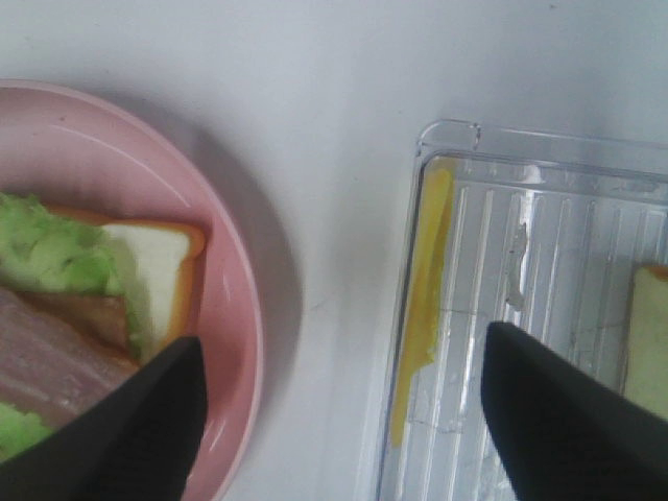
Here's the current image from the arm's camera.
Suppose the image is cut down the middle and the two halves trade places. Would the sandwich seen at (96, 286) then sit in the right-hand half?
yes
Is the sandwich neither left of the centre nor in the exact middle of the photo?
no
